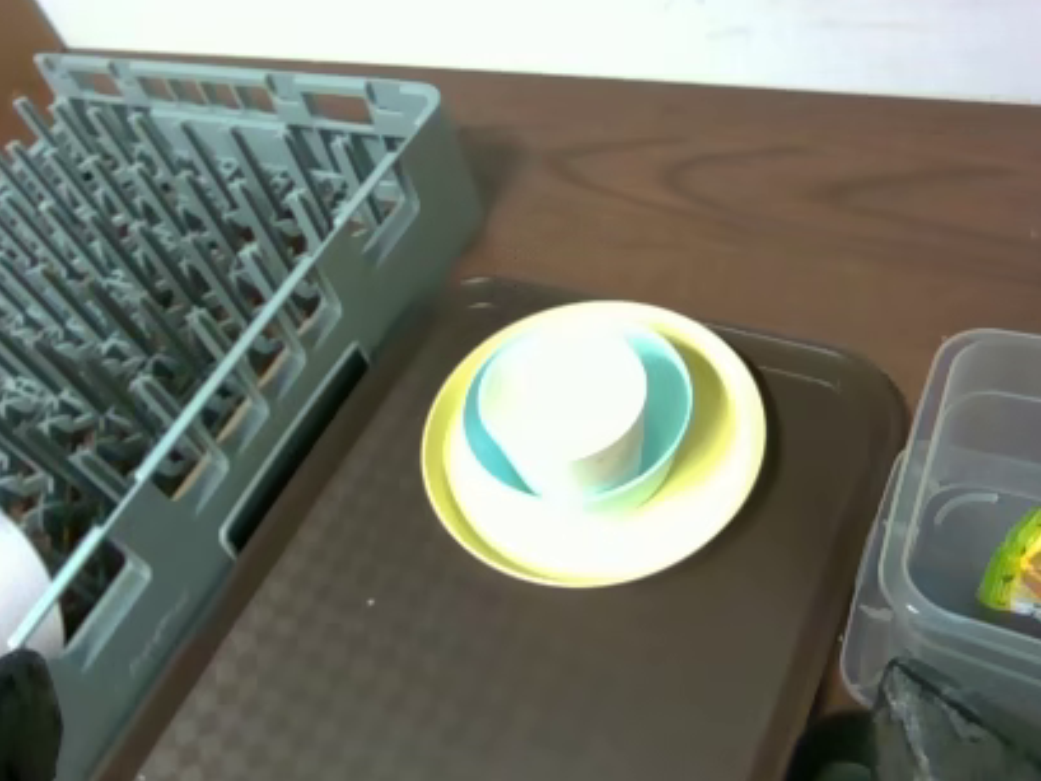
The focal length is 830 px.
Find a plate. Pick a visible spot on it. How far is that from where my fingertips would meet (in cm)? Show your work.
Where the fingertips would meet: at (451, 729), depth ≈ 9.5 cm
Plate: at (553, 545), depth ≈ 42.6 cm
Forward = object depth - fingertip depth = 42.6 - 9.5 = 33.1 cm
Right of the fingertips ≈ 5.2 cm
Down from the fingertips ≈ 2.7 cm
Total distance = √(forward² + right² + down²) = √(33.1² + 5.2² + 2.7²) = 33.6 cm
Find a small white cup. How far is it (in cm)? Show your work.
Pixel: (566, 377)
Edges: (562, 326), (562, 499)
Span in pixels = 499 - 326 = 173 px
True span ≈ 8.2 cm
Depth = focal length · true span / span in pixels = 830 · 8.2 / 173 = 39.3 cm
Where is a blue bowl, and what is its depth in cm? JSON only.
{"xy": [668, 413], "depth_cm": 40.5}
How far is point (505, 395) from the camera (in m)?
0.385
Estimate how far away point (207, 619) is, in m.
0.455
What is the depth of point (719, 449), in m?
0.433
